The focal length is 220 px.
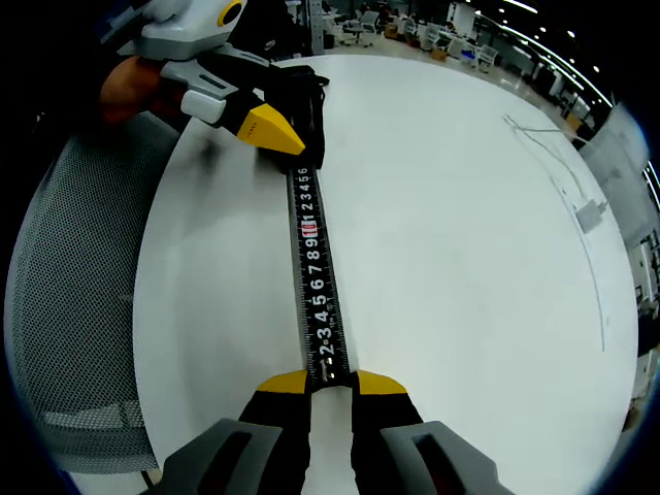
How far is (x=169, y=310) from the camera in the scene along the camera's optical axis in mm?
137

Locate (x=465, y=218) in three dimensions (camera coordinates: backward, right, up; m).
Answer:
(-0.161, 0.116, 0.039)

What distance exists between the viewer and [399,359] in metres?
0.13

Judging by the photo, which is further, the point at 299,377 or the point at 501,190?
the point at 501,190

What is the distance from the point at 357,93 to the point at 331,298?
27.9 centimetres

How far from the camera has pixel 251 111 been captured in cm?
10.3

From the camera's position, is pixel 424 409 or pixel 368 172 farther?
pixel 368 172

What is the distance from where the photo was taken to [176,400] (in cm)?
11.1

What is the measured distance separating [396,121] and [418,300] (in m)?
0.20

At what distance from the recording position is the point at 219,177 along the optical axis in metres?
0.18

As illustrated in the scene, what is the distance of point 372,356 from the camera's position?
0.13 m

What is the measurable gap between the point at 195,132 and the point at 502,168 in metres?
0.41

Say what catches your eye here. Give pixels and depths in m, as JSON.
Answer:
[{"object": "blade", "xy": [311, 268], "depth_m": 0.127}]

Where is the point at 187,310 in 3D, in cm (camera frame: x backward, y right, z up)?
(-13.8, -11.1, -3.7)

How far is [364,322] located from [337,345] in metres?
0.03

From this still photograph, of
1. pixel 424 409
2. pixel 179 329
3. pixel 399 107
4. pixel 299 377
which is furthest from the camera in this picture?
pixel 399 107

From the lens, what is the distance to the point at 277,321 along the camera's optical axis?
136mm

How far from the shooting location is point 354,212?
0.537ft
